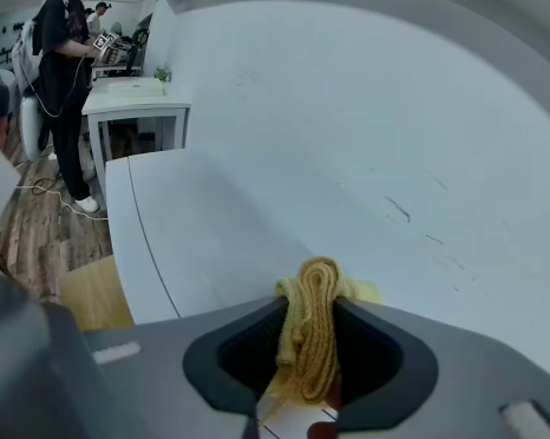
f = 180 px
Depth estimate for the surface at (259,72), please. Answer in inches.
About 19.9 inches.
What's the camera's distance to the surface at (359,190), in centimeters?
About 38.1 centimeters.
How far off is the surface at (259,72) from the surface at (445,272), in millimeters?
About 789 millimeters.
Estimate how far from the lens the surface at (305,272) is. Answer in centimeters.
About 10.8 centimeters.
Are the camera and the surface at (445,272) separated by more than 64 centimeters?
Nope.
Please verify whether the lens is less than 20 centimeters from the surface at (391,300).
Nope.
